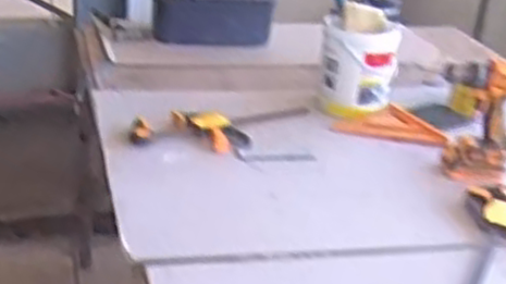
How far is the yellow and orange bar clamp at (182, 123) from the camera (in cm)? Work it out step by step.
Endpoints: (127, 130), (251, 143)
Physical size ≈ 26.4 cm
Size in the image = √((251 − 127)² + (143 − 130)²) = 125 px
Focal length ≈ 790 px
Distance from the camera = focal length × physical size / size in the image = 790 × 26.4 / 125 = 166.8 cm
